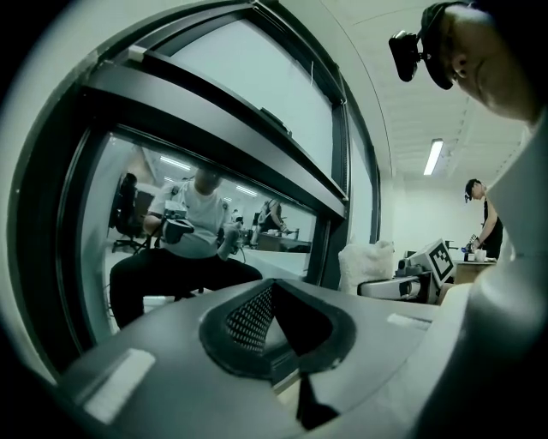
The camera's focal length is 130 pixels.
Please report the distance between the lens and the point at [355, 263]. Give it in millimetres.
186 millimetres
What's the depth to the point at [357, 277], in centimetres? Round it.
18 centimetres
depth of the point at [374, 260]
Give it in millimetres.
171 millimetres
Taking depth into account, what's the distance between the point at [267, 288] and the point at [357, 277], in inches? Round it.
7 inches
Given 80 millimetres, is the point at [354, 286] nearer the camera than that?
no
